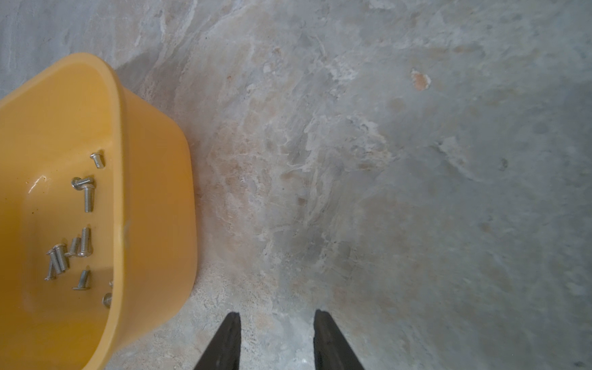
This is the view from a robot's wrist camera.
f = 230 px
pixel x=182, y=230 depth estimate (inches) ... 5.3
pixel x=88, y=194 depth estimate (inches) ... 7.6
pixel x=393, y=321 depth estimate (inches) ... 4.7
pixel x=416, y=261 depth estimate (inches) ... 4.7
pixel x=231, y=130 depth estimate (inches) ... 6.4
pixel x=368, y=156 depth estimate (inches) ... 5.2
